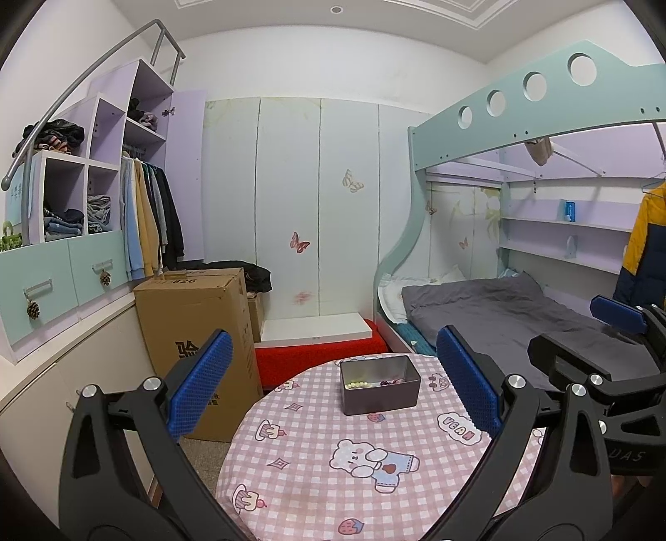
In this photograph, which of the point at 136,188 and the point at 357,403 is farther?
the point at 136,188

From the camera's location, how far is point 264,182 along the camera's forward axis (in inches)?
59.08

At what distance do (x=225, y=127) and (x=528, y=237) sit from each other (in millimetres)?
2295

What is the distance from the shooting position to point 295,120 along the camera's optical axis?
1468mm

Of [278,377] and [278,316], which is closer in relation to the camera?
[278,377]

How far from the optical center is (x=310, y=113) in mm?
1478

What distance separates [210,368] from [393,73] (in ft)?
6.815

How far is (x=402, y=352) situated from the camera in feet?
4.200

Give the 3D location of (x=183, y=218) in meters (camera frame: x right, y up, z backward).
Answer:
(-0.913, 0.230, -1.349)

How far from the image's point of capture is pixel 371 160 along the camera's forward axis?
1.594 metres

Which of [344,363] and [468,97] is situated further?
[468,97]

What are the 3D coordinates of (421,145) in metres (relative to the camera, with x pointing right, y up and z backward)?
(0.554, 0.709, -1.465)

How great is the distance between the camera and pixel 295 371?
1.324 metres

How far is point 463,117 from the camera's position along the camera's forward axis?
106.9 cm

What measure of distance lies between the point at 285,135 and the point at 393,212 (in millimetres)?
869

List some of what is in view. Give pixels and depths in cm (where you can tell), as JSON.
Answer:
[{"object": "grey blanket", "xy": [500, 308], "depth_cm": 125.6}, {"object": "tall cardboard box", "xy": [195, 329], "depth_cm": 85.4}, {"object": "red block", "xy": [316, 354], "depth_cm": 133.3}, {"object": "pink checked cloth", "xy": [307, 487]}, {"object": "dark rectangular tin", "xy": [379, 400], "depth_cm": 40.6}]

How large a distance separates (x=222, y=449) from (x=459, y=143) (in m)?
1.906

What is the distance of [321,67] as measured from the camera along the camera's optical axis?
143.6 centimetres
